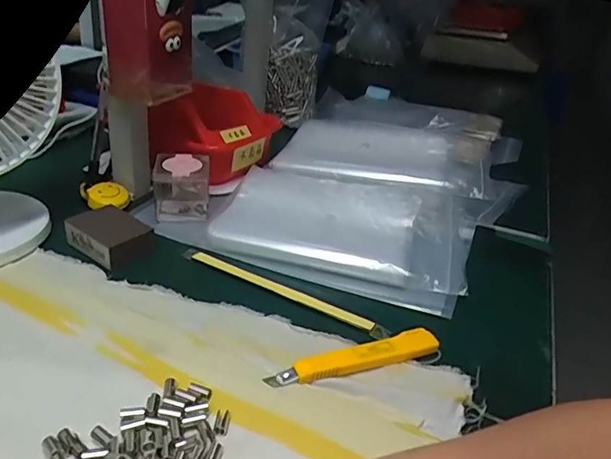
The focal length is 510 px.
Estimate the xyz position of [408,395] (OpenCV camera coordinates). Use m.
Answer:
(0.067, 0.108, 0.338)

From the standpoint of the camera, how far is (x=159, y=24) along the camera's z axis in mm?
458

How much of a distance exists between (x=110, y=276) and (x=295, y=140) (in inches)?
15.55

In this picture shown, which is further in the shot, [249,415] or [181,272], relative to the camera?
[181,272]

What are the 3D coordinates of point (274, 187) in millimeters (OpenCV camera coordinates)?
(-34, -46, 561)

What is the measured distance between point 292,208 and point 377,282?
0.124 metres

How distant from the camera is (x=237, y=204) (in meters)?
0.523

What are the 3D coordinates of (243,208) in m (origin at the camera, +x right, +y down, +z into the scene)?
(-0.063, -0.021, 0.518)

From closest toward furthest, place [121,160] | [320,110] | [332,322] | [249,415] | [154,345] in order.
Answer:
[249,415], [154,345], [332,322], [121,160], [320,110]

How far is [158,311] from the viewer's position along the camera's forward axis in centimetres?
40.1

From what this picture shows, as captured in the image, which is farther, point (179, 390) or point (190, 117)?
point (190, 117)

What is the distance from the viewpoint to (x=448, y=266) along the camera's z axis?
0.465 metres

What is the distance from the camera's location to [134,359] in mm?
351

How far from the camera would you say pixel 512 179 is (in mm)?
660

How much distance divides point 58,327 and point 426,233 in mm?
341

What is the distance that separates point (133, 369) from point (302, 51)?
2.124 feet

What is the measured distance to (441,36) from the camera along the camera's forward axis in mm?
1497

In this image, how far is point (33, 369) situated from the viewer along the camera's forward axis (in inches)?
13.12

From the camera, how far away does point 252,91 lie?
2.665 feet

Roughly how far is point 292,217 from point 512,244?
23.8 cm

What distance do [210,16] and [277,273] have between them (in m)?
1.531

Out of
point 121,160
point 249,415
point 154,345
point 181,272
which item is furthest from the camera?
point 121,160
